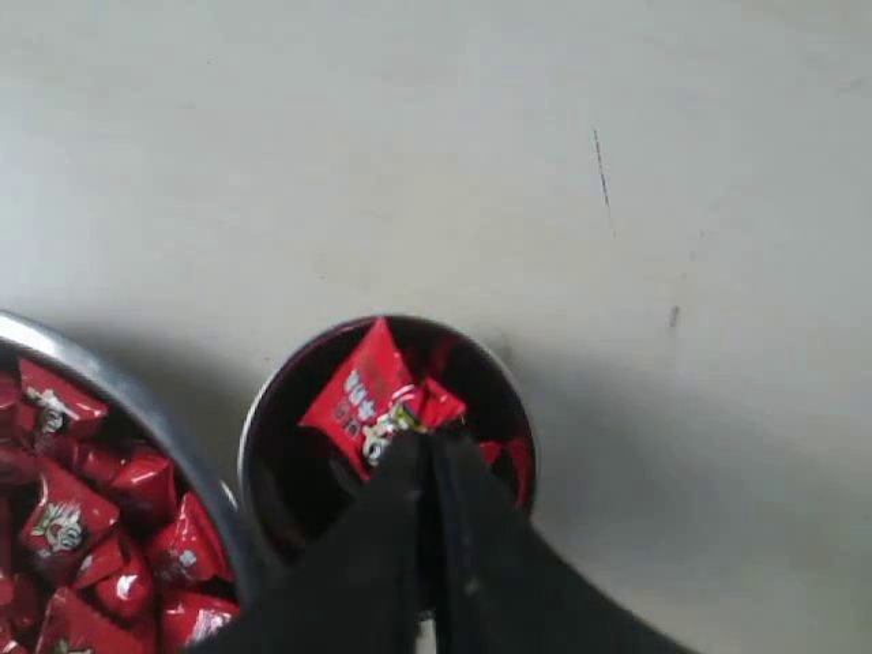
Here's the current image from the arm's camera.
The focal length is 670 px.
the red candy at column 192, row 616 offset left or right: 70mm to the left
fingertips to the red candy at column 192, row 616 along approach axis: 54mm
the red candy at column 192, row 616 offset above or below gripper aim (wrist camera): 86mm down
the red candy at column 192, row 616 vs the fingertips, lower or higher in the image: lower
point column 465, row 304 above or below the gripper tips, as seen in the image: above
